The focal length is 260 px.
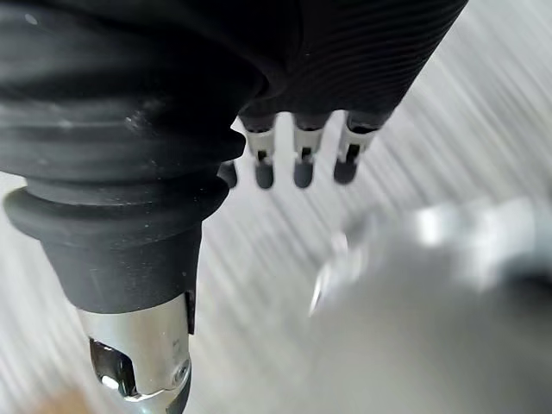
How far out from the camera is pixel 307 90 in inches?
3.21

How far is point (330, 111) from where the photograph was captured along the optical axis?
0.098 meters

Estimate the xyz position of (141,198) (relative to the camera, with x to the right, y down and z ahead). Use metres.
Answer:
(-0.026, -0.004, 0.054)

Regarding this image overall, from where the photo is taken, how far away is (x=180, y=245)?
66 millimetres

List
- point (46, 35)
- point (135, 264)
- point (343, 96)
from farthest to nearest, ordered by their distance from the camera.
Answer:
point (343, 96) > point (135, 264) > point (46, 35)

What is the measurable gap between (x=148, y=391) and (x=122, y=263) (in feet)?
0.147

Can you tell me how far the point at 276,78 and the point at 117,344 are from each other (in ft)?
0.262

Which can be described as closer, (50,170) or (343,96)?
(50,170)

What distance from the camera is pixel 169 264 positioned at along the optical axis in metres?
0.066

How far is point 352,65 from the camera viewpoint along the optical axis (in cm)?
7.2

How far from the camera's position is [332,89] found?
0.082m

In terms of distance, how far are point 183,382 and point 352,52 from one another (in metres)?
0.110

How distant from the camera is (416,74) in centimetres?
8.2

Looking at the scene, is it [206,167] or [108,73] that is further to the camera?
[206,167]

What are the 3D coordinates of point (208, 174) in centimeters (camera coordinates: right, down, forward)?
(-1.5, -1.1, 6.5)

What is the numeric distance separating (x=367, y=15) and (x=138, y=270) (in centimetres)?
7.8

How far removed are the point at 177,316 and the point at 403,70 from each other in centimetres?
9.7

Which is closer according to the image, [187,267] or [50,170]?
[50,170]

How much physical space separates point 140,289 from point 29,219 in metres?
0.027

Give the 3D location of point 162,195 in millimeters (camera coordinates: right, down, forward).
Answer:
(-23, -5, 56)

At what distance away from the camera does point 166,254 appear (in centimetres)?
6.4

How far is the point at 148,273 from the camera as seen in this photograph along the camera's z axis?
0.063 meters

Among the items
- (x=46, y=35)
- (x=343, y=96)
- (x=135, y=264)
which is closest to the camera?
(x=46, y=35)
